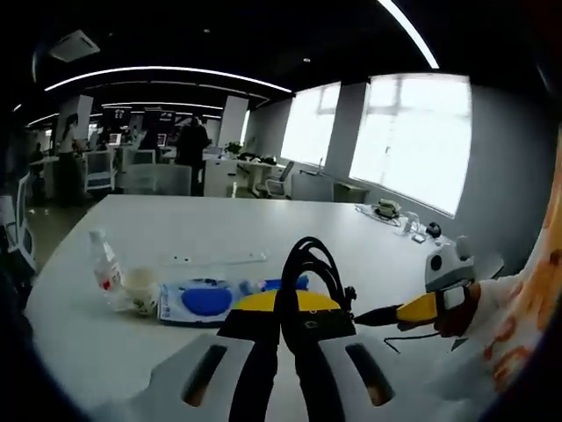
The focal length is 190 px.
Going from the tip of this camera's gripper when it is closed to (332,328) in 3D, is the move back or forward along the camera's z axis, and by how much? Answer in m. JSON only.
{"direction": "back", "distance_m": 0.064}

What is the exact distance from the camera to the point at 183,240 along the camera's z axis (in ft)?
1.73

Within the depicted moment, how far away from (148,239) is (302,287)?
48.7 centimetres

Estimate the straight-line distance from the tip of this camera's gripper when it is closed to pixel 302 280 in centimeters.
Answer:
32.9

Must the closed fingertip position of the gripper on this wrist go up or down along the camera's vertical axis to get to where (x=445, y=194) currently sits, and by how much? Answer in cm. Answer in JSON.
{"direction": "up", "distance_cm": 21.7}

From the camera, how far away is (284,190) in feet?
10.32

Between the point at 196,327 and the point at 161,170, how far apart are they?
956 mm

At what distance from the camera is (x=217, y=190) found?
3.09 metres

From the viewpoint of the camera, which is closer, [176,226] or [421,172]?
[176,226]

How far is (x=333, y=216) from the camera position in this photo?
1.10 m

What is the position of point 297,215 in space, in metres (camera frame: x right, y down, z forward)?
(0.057, 0.035, 0.981)

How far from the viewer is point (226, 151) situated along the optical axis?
354.7cm

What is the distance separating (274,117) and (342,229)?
4.94 metres

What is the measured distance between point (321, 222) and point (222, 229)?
0.51 meters

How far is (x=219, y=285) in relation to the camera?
379 millimetres

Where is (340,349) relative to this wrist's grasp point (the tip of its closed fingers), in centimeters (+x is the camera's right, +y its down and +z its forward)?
(2.1, -0.3, -7.6)

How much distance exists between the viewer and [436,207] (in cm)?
166.4

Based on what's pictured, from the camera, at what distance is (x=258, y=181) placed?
3976 millimetres

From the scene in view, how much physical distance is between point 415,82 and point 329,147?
194.1cm

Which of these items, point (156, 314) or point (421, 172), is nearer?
point (156, 314)

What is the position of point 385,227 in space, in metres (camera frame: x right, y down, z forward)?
(0.665, 0.121, 1.112)

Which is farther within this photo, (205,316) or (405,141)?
(405,141)

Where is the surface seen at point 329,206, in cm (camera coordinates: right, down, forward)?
(31.2, -2.2, 131.6)

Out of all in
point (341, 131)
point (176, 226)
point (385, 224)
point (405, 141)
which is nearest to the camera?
point (176, 226)

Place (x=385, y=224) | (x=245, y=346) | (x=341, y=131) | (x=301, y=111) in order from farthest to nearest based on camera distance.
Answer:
(x=301, y=111)
(x=341, y=131)
(x=385, y=224)
(x=245, y=346)

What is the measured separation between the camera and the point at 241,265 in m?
0.49

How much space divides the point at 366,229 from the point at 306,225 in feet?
1.28
